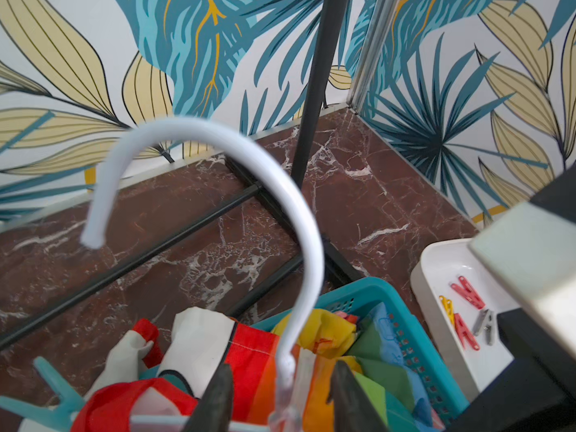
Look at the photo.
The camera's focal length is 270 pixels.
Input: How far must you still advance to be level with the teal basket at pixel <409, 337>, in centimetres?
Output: roughly 17.9 cm
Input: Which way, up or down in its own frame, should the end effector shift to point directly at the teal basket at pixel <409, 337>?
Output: down
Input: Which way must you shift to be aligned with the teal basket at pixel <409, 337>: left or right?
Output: right
